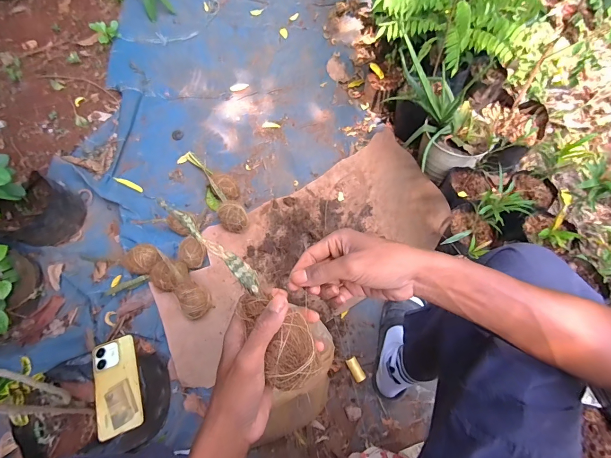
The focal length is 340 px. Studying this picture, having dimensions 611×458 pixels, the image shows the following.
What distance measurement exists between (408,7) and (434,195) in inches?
15.90

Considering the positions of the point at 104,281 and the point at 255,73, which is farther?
the point at 255,73

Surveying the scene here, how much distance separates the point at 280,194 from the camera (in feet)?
3.33

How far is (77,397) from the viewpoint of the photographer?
23.90 inches

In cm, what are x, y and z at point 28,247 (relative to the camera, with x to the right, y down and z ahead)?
(-70.6, 4.8, 86.3)

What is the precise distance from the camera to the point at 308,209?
973 mm

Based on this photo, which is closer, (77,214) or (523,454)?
(523,454)

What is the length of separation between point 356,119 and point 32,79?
1.03 meters

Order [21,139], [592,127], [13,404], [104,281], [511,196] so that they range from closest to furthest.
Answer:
[13,404], [511,196], [104,281], [21,139], [592,127]

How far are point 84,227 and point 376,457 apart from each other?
87.8cm

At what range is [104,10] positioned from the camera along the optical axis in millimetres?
1208

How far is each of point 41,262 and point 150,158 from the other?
0.40m

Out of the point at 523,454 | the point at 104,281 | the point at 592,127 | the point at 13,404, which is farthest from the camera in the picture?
the point at 592,127

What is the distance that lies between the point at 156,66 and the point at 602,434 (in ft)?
4.87

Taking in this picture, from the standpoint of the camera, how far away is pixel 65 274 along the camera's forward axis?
2.779ft

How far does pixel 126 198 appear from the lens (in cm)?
92.7

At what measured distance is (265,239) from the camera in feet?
3.04

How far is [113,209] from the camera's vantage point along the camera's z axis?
0.93 m

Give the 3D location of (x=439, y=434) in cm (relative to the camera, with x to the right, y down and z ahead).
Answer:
(17.7, 27.1, 44.9)

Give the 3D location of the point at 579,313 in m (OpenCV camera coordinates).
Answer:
(0.250, 0.078, 0.310)

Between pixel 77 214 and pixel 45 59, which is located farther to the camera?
pixel 45 59

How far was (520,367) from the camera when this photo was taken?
37.1 centimetres

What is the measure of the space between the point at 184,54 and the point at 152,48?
0.343ft
